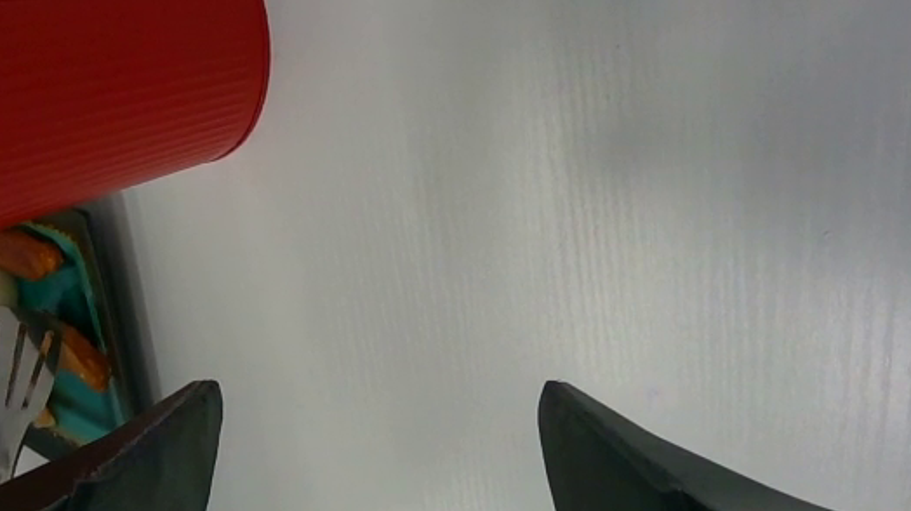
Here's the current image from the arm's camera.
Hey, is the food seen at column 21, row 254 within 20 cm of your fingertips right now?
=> No
